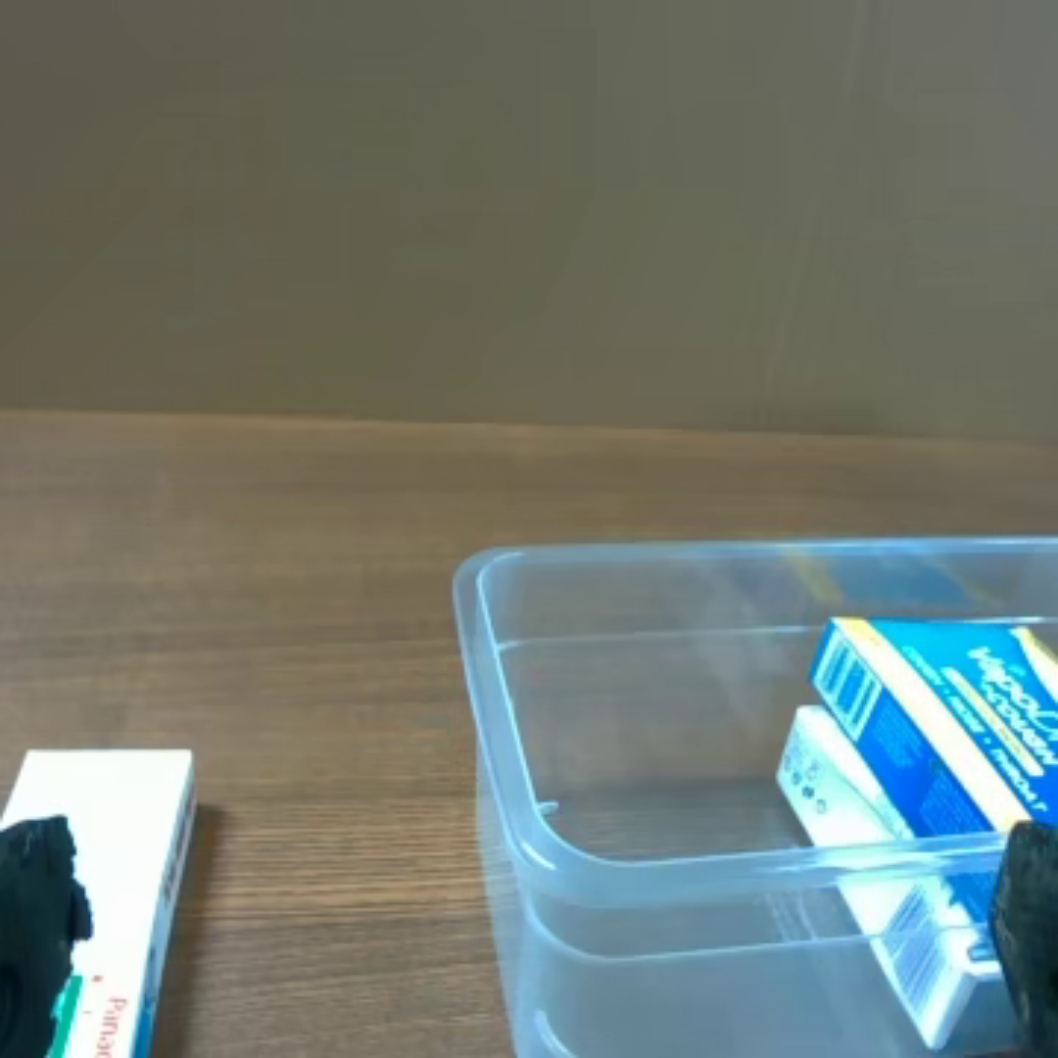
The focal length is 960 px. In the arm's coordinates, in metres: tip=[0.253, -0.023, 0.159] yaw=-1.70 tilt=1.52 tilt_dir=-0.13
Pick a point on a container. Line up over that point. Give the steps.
Container: at (680, 944)
Spot straight below the gripper: below the picture
Error right in the picture: about 0.041 m
Error up in the picture: about 0.073 m
Picture right, in the arm's axes = (cos(yaw), sin(yaw)) = (cos(-1.70), sin(-1.70)) = (-0.129, -0.992)
Picture up, in the arm's axes = (-sin(yaw), cos(yaw)) = (0.992, -0.129)
Move = error right * picture right + error up * picture up = 0.041 * (-0.129, -0.992) + 0.073 * (0.992, -0.129) = (0.067, -0.050) m
New position = tip + move = (0.253, -0.023) + (0.067, -0.050) = (0.320, -0.073) m
Distance to move = sqrt(0.067^2 + (-0.050)^2) = 0.084 m
Lined up before the move (within 0.02 m)? 0.084 >= 0.02, so no
